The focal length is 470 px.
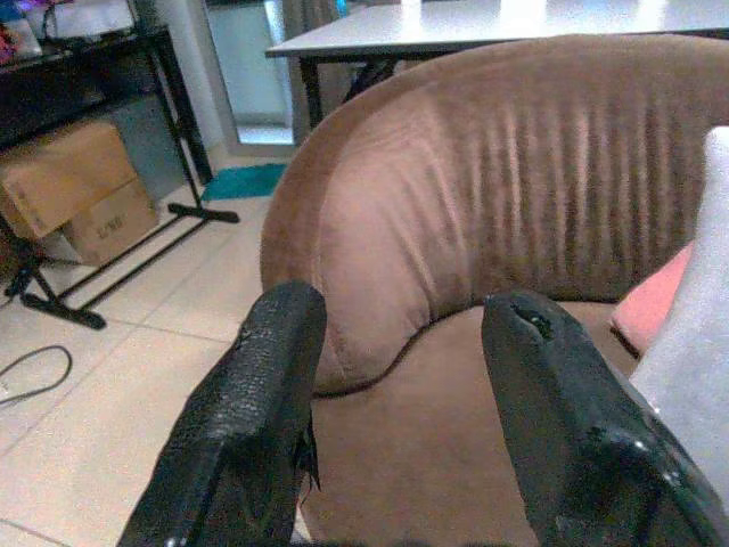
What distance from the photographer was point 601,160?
0.654 metres

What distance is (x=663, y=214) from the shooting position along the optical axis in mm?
644

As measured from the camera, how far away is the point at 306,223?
556mm

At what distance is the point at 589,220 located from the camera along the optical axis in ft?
2.204

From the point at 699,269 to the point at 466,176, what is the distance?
326 mm

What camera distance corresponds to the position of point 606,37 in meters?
0.673

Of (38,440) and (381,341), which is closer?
(381,341)

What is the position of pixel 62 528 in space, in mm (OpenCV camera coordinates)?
(-598, 494, 905)

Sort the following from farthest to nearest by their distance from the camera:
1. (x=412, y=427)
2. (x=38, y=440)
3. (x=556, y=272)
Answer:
(x=38, y=440)
(x=556, y=272)
(x=412, y=427)

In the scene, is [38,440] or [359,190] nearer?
[359,190]

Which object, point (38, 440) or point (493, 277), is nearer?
point (493, 277)

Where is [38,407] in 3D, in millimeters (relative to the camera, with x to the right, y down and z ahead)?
(-819, 329, 1147)

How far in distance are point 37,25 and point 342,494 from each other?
1.733 m

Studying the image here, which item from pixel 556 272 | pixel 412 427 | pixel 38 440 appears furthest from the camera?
pixel 38 440

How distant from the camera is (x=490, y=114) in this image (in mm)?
663

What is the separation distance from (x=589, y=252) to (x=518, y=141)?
0.193 metres

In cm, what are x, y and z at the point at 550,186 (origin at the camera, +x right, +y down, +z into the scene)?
(26.1, -12.6, 66.9)

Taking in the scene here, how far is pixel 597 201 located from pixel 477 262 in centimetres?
18.8

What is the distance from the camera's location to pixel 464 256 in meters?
0.697

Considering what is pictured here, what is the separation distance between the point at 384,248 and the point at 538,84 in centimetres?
32.8

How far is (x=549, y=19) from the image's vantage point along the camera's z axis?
894 millimetres

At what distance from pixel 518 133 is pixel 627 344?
0.328m

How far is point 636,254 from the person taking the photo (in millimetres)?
669
